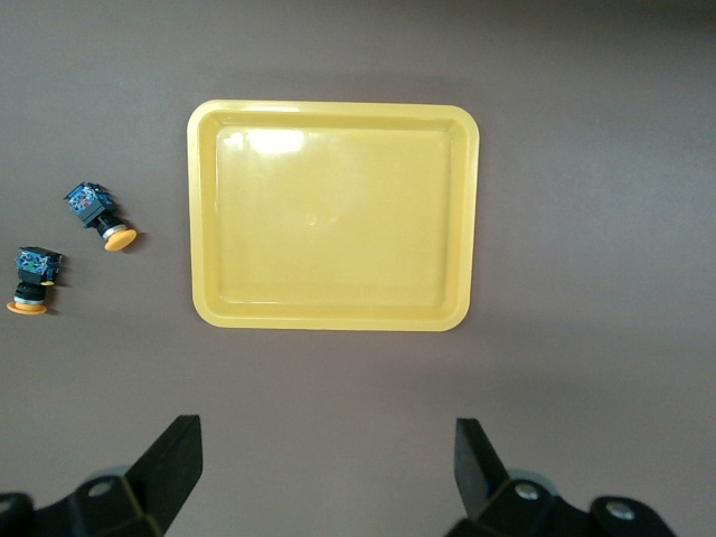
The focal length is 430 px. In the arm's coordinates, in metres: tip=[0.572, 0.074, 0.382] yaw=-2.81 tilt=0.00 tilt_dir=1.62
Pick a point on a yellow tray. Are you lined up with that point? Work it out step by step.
Yellow tray: at (333, 207)
Going straight down, the gripper lands at: (349, 281)
Gap right in the picture ≈ -0.017 m
Gap up in the picture ≈ 0.092 m
Picture right, in the arm's axes = (cos(yaw), sin(yaw)) = (cos(-2.81), sin(-2.81)) = (-0.946, -0.326)
Picture up, in the arm's axes = (-sin(yaw), cos(yaw)) = (0.326, -0.946)
Move = gap right · picture right + gap up · picture up = -0.017 · (-0.946, -0.326) + 0.092 · (0.326, -0.946) = (0.046, -0.081) m
New position = tip + move = (0.572, 0.074) + (0.046, -0.081) = (0.618, -0.007) m
Length of the move = √(0.046² + (-0.081)²) = 0.093 m
Lined up (within 0.02 m)? 0.093 ≥ 0.02, so no
